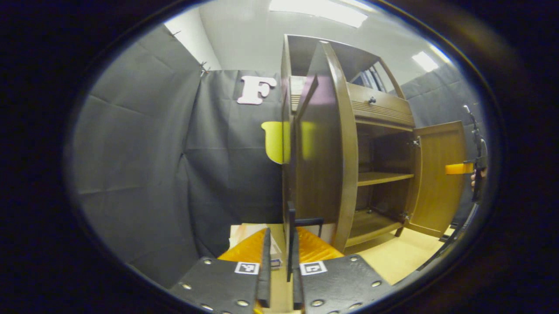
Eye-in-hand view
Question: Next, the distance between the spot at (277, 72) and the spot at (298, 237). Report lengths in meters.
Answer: approx. 1.298 metres

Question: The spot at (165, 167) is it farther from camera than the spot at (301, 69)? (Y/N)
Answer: N

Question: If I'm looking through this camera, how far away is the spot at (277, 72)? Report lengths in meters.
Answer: approx. 0.994 metres

